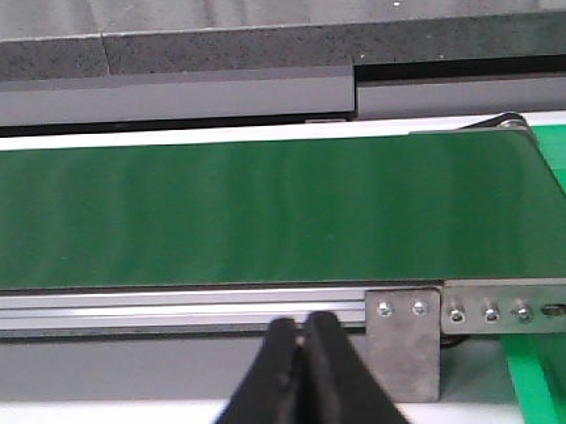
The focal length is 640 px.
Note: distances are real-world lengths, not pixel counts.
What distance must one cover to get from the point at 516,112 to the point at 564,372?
0.32 m

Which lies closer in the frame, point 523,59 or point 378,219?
point 378,219

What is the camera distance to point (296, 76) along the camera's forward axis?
589mm

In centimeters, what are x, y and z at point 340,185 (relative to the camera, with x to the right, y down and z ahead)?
(3.3, -1.5, 36.6)

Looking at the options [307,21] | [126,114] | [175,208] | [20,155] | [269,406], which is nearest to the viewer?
[269,406]

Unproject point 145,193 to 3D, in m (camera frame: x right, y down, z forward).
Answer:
(-0.080, -0.011, 0.376)

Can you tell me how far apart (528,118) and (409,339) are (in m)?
0.35

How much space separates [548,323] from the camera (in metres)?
0.28

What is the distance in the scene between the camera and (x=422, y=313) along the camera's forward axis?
291mm

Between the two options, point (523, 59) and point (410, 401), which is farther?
point (523, 59)

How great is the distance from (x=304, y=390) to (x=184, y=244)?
0.800ft

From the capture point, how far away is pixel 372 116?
610mm

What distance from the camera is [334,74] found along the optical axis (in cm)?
58.5

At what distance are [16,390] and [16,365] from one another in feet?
0.06

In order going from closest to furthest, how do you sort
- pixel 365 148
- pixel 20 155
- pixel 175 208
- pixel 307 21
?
pixel 175 208
pixel 365 148
pixel 20 155
pixel 307 21

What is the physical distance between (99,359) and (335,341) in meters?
0.29

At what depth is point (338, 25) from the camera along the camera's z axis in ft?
1.79

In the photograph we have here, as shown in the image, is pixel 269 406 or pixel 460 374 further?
pixel 460 374

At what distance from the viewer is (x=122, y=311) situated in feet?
1.00

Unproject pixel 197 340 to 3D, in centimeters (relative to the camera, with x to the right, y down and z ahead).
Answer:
(-4.8, 7.3, 37.2)

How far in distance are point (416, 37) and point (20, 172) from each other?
0.33 m

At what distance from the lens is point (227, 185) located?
37.6 centimetres

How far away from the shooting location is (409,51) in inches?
21.83
